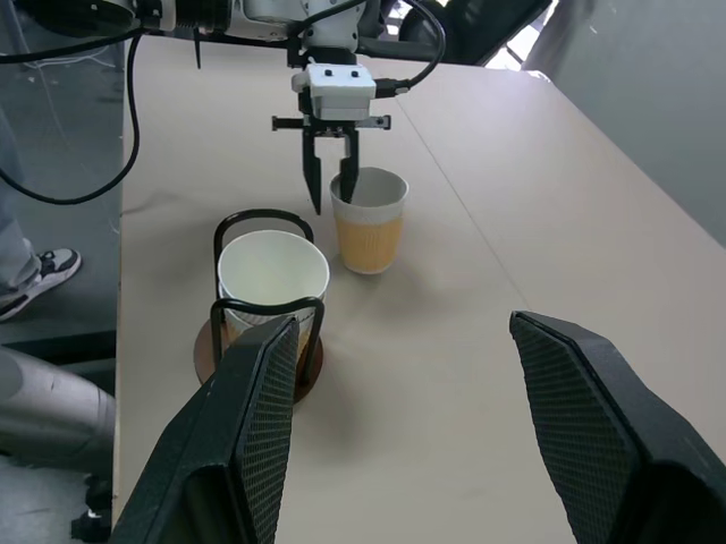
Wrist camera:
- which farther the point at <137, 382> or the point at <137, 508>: The point at <137, 382>
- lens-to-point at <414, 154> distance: 0.622 meters
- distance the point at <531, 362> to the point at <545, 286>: 0.443 meters
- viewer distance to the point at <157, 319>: 0.373 meters
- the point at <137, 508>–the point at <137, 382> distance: 0.314 meters
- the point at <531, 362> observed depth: 0.096 meters
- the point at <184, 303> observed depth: 0.389 meters
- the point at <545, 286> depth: 0.503 meters
